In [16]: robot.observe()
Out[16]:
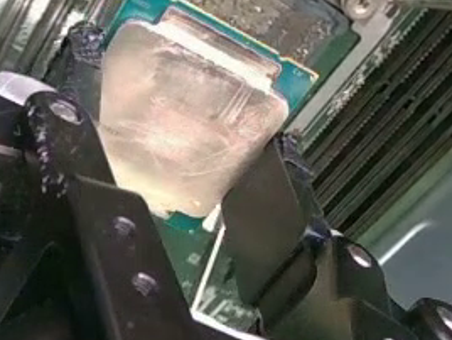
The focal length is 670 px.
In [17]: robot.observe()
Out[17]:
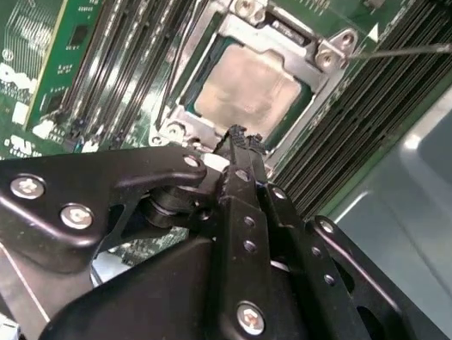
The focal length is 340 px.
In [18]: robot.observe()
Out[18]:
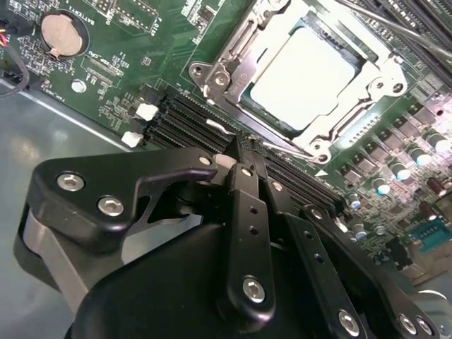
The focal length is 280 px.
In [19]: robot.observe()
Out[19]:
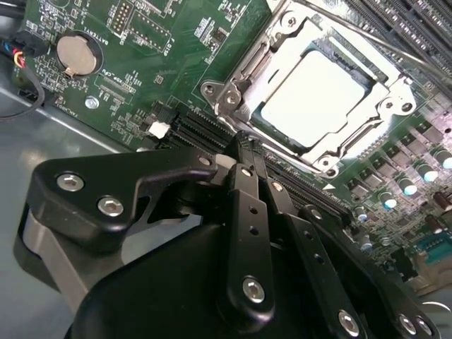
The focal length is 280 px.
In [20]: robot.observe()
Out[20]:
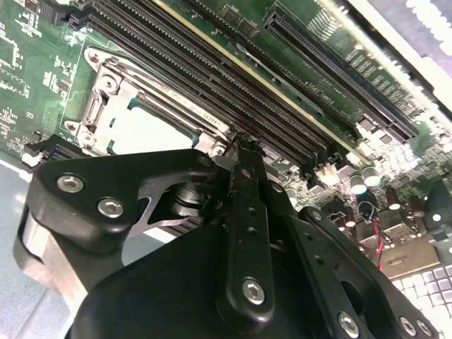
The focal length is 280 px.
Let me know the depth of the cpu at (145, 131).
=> approximately 16 centimetres
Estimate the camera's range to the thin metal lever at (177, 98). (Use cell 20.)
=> approximately 15 centimetres
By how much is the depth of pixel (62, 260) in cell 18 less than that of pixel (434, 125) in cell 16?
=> 16 centimetres
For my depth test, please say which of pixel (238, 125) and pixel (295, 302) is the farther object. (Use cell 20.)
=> pixel (238, 125)
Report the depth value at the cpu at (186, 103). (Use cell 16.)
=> approximately 14 centimetres
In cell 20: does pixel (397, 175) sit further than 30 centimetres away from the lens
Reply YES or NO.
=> NO
